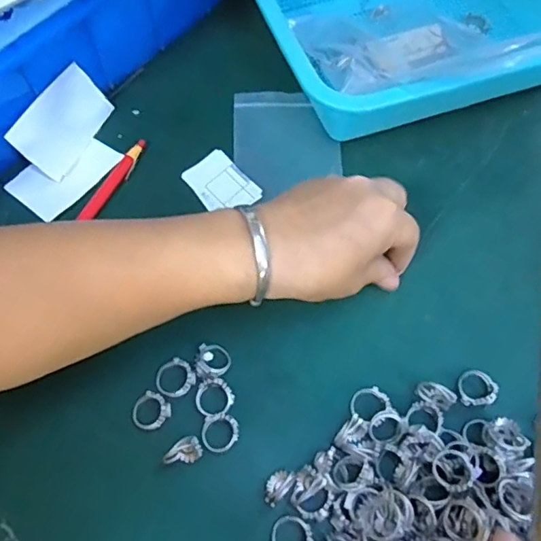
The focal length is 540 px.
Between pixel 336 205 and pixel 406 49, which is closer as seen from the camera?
pixel 336 205

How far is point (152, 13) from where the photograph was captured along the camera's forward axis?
0.406 m

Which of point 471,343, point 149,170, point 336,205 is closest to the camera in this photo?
point 336,205

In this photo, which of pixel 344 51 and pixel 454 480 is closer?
pixel 454 480

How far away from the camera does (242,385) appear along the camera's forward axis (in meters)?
0.330

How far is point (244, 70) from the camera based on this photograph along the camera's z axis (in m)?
0.433

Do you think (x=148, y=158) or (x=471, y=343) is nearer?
(x=471, y=343)

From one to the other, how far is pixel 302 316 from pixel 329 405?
5.7cm

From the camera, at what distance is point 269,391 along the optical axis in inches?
12.99

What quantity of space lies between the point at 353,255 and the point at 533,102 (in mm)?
252

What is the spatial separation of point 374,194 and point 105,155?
206mm

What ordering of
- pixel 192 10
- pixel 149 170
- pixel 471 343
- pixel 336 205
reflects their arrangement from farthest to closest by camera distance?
pixel 192 10 → pixel 149 170 → pixel 471 343 → pixel 336 205

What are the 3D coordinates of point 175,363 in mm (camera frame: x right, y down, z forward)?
(-58, 57, 329)

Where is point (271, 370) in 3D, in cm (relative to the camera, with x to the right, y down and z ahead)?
(0.1, 6.2, 33.4)

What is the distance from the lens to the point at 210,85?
42.7cm

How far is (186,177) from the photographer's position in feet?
1.283

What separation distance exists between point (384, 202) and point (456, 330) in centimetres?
10.9

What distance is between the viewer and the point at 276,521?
0.295 metres

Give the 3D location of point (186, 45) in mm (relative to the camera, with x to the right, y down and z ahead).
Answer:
(-69, -186, 444)

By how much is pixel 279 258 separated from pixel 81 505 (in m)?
0.179

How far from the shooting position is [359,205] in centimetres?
28.7

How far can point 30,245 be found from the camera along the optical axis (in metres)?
0.261

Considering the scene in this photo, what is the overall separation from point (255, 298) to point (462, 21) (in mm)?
324
